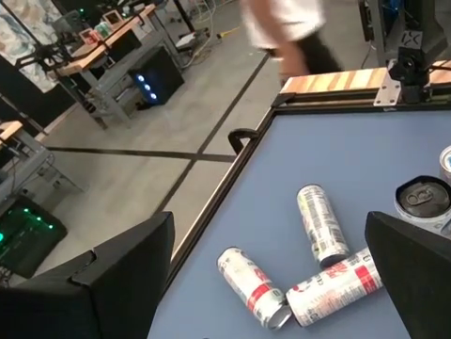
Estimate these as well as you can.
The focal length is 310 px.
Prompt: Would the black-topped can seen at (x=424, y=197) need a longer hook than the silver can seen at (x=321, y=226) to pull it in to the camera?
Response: No.

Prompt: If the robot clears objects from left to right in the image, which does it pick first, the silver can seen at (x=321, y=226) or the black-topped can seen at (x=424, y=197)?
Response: The silver can.

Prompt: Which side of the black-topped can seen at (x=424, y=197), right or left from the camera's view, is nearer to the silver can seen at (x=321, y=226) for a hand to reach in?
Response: Left.

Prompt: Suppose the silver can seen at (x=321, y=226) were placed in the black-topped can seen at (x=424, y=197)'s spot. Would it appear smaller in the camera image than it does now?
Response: No.

